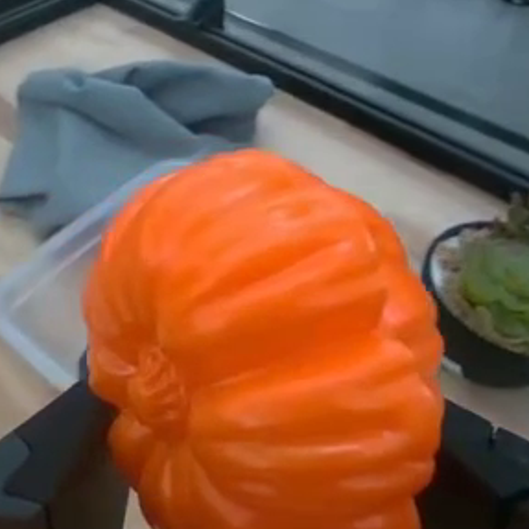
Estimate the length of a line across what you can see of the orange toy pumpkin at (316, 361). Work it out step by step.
True span ≈ 4.4 cm
Opposite edges: (110, 406), (438, 336)
Apparent span = √((438 − 110)² + (406 − 336)²) = 335 px
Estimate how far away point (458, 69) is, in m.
2.239
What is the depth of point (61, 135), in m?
0.444
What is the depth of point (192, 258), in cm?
7.4
